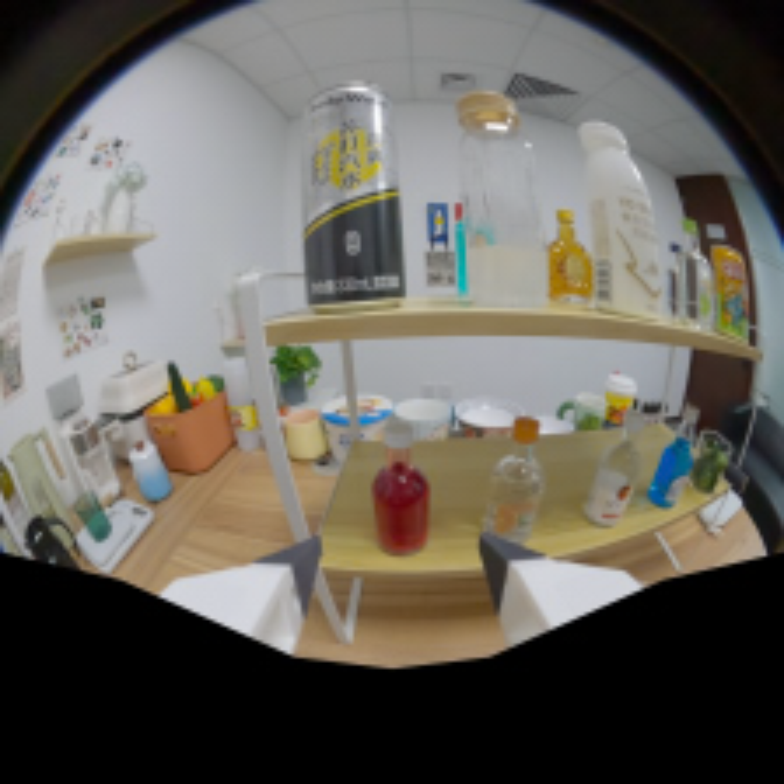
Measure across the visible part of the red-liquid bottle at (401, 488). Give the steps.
Physical span ≈ 3.6 cm
Endpoints: (372, 488), (428, 488)
Span in pixels = 428 − 372 = 56 px
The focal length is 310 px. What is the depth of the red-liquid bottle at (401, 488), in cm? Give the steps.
Depth = focal length × physical span / span in pixels = 310 × 3.6 / 56 = 19.9 cm
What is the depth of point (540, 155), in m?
1.430
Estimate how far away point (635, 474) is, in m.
0.172
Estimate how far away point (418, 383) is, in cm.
205.2
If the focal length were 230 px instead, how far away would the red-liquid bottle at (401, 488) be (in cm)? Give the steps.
Depth = focal length × physical span / span in pixels = 230 × 3.6 / 56 = 14.8 cm
